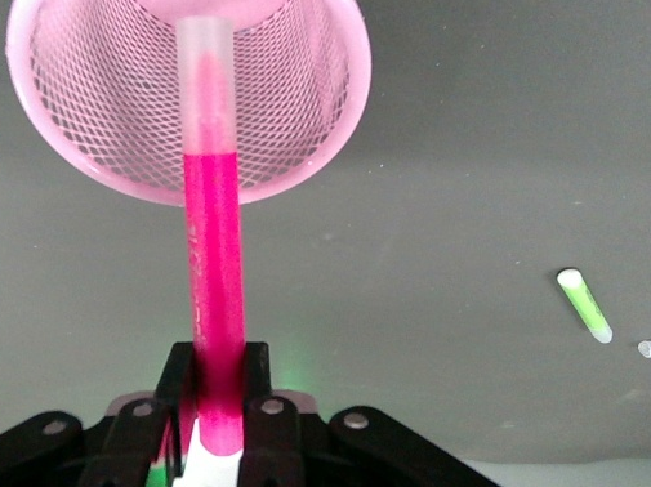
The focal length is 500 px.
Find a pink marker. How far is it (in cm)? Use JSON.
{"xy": [204, 36], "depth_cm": 12.7}
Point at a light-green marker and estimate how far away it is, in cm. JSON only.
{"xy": [571, 281], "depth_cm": 37.0}
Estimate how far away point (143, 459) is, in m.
0.093
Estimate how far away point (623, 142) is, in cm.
27.5
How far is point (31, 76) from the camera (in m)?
0.123
